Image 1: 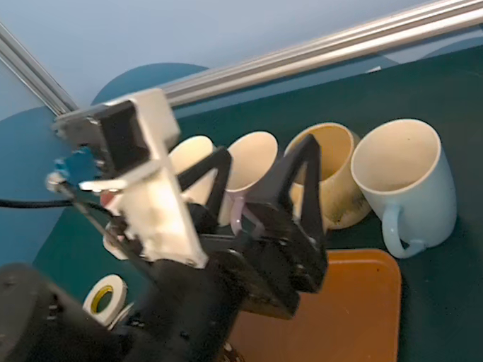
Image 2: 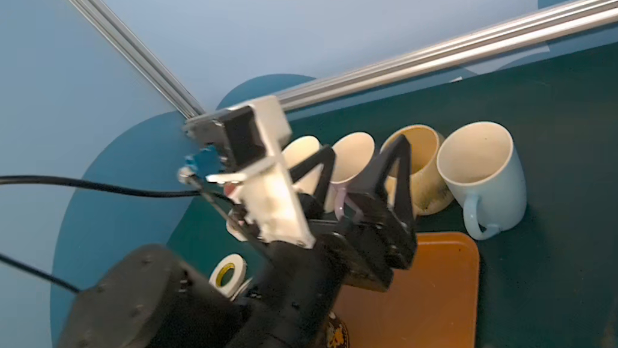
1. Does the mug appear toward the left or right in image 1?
Right.
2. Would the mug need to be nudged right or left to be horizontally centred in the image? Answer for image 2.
Left.
